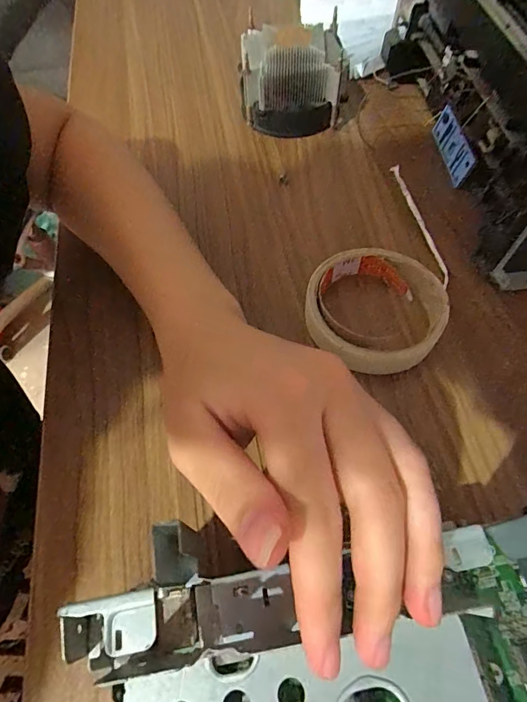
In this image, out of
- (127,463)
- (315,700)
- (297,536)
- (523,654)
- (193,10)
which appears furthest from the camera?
(193,10)

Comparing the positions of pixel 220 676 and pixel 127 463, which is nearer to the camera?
pixel 220 676

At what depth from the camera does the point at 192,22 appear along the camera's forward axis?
509mm

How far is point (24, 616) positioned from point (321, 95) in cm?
45.9

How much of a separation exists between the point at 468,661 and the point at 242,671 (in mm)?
84

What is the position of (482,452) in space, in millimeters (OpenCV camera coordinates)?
(123, 57, 231)

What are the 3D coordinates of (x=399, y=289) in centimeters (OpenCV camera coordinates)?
(9.5, -4.3, 28.6)

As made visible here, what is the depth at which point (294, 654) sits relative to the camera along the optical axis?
15.2 cm

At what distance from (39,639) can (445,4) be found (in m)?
0.509

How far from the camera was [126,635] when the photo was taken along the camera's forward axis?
0.121 meters

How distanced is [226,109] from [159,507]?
1.219ft

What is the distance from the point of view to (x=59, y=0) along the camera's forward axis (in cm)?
72.1

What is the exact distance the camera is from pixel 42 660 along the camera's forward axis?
18.8 cm

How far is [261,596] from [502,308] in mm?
237

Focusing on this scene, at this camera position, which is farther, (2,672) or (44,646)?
(2,672)

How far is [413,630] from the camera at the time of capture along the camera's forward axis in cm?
15.5

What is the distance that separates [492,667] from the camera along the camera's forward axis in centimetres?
17.8

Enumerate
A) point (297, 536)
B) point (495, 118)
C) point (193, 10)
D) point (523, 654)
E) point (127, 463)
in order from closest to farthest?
1. point (297, 536)
2. point (523, 654)
3. point (127, 463)
4. point (495, 118)
5. point (193, 10)

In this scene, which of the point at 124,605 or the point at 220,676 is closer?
the point at 124,605

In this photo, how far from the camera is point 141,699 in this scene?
5.75 inches

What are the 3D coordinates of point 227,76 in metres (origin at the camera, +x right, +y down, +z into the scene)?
(-0.040, -0.300, 0.445)

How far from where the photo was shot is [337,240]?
1.068 feet
